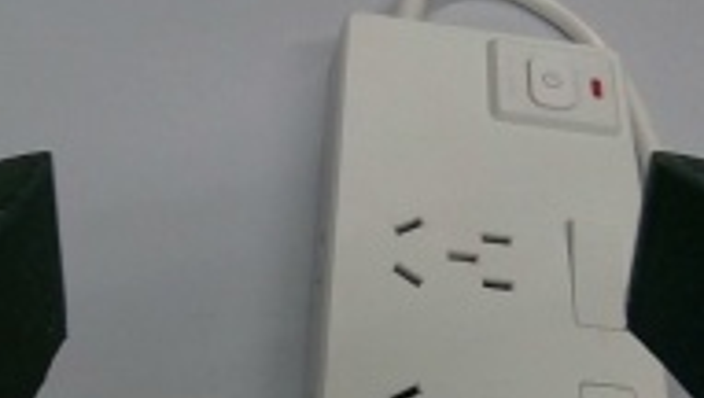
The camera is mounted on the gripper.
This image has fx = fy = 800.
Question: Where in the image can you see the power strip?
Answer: (473,362)

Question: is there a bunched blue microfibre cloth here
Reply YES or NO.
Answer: NO.

